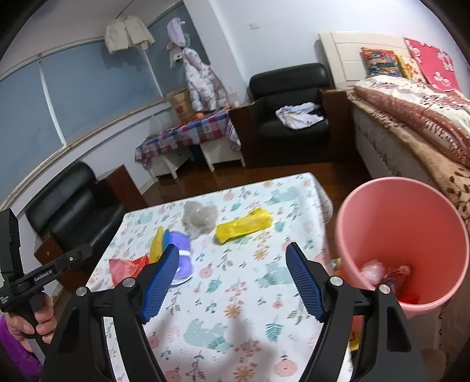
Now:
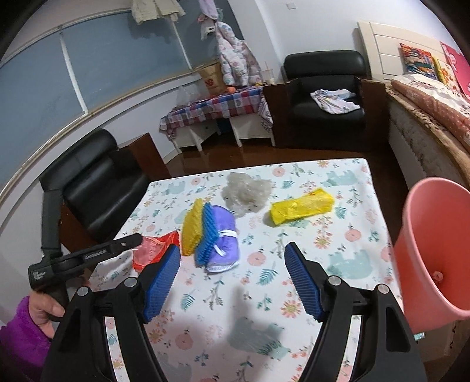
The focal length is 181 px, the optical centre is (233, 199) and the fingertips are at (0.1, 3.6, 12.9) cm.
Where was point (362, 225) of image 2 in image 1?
[298, 236]
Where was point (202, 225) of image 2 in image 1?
[162, 248]
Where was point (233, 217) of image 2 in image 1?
[189, 239]
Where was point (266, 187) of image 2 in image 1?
[212, 212]
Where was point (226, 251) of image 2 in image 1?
[181, 267]
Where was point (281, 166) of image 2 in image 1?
[230, 191]
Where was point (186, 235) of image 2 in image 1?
[152, 258]
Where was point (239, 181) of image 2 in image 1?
[192, 209]
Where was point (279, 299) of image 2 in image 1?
[222, 304]
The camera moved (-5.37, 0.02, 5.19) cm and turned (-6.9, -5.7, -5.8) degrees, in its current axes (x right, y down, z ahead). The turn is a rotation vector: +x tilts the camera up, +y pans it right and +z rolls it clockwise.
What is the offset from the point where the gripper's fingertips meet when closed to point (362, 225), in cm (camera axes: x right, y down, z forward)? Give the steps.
Same point in image 1: (298, 236)
Lens distortion: too large to triangulate
Estimated depth ~ 19.4 cm
Right of the camera ~ 17.0 cm
Down from the camera ~ 3.4 cm
From the fingertips = (right, down, depth) - fingertips = (17.0, 3.4, 19.4) - (0.1, 3.6, 12.9) = (16.9, -0.2, 6.5) cm
Would closing now pinch that exact spot? no
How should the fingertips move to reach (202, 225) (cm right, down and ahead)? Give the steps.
Same point in image 1: (162, 248)
Lens distortion: too large to triangulate
Estimated depth ~ 24.6 cm
Right of the camera = (x - centre x) * depth / focal length = (202 - 233) * 24.6 / 181 = -4.2 cm
Down from the camera = (y - centre y) * depth / focal length = (225 - 199) * 24.6 / 181 = 3.5 cm
From the fingertips = (right, down, depth) - fingertips = (-4.2, 3.5, 24.6) - (0.1, 3.6, 12.9) = (-4.3, -0.1, 11.7) cm
Would closing now pinch that exact spot? no
